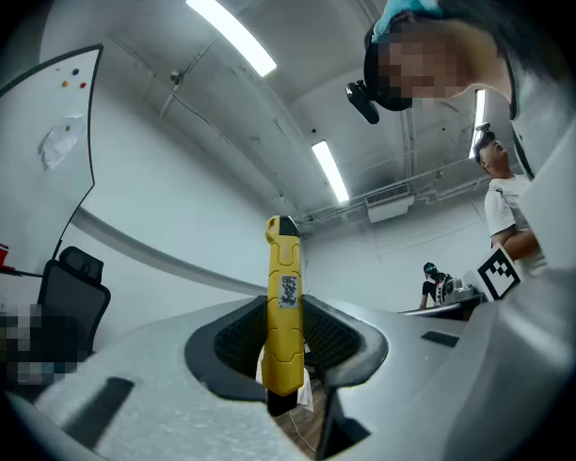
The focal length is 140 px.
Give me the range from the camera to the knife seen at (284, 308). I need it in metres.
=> 0.10 meters
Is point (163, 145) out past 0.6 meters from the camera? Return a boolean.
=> true
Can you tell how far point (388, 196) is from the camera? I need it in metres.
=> 2.26 meters
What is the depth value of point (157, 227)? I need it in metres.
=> 1.07 meters
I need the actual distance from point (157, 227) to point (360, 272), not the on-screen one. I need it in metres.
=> 3.34 meters
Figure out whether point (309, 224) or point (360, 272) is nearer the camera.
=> point (360, 272)
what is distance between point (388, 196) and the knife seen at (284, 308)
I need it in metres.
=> 2.91 meters
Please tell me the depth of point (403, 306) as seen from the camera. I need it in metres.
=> 2.01 meters
